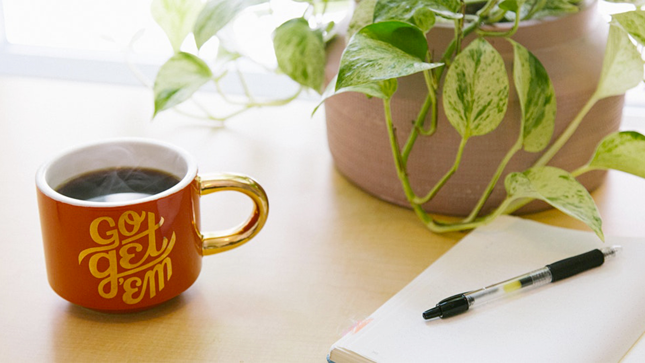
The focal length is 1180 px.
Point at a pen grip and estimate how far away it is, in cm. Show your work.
Location: (576, 265)
Endpoints: (551, 273), (604, 255)
Span in the image = sqrt((604 - 551)**2 + (273 - 255)**2) = 56 px
Real span ~ 3.4 cm
Depth = focal length * real span / span in the image = 1180 * 3.4 / 56 = 71.6 cm
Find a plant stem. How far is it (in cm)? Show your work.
Location: (557, 148)
Endpoints: (509, 213), (597, 97)
Span in the image = sqrt((597 - 509)**2 + (213 - 97)**2) = 146 px
Real span ~ 9.4 cm
Depth = focal length * real span / span in the image = 1180 * 9.4 / 146 = 76.0 cm
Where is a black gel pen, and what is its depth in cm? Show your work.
Location: (522, 283)
Endpoints: (423, 316), (618, 250)
Span in the image = sqrt((618 - 423)**2 + (316 - 250)**2) = 206 px
Real span ~ 12.3 cm
Depth = focal length * real span / span in the image = 1180 * 12.3 / 206 = 70.5 cm
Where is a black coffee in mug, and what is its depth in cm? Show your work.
Location: (118, 184)
Endpoints: (56, 189), (178, 179)
Span in the image = sqrt((178 - 56)**2 + (189 - 179)**2) = 122 px
Real span ~ 7.2 cm
Depth = focal length * real span / span in the image = 1180 * 7.2 / 122 = 69.6 cm
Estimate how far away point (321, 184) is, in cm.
85.9
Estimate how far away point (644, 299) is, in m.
0.691
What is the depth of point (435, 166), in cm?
77.8
